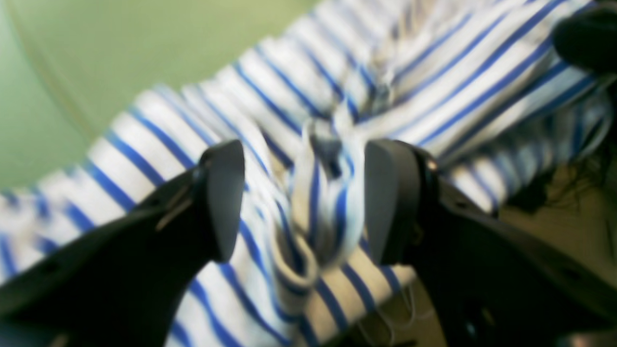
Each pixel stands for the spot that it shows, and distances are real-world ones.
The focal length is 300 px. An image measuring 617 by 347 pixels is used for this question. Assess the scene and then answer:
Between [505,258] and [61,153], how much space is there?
0.260 m

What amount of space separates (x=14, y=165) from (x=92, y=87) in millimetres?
75

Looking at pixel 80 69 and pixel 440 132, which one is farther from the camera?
pixel 80 69

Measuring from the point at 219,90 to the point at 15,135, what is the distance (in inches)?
6.22

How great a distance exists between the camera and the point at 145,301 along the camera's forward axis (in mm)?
71

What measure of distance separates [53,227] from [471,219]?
0.210 meters

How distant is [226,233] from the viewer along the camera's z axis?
9.8 centimetres

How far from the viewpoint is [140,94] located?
225 mm

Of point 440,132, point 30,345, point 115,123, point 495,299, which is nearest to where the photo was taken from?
point 30,345

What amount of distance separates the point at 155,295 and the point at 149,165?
11.8 cm

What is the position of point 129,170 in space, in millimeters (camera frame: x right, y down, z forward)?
(-105, -2, 171)

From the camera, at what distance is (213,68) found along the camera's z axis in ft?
0.777

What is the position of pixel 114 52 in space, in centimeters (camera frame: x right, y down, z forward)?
(-15.7, -9.8, 23.7)

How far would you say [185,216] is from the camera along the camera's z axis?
0.082 meters

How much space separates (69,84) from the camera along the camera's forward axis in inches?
8.84

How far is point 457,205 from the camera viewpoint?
78 millimetres

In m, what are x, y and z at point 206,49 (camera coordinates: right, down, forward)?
(-0.084, -0.102, 0.243)

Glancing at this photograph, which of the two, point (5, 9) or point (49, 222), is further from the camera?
point (5, 9)

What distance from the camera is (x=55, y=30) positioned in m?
0.243

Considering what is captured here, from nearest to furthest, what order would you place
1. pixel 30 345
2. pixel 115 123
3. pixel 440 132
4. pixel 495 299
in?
pixel 30 345 → pixel 495 299 → pixel 440 132 → pixel 115 123

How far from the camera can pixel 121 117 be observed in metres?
0.216

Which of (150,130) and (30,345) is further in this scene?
(150,130)

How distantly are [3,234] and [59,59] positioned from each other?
0.467 feet
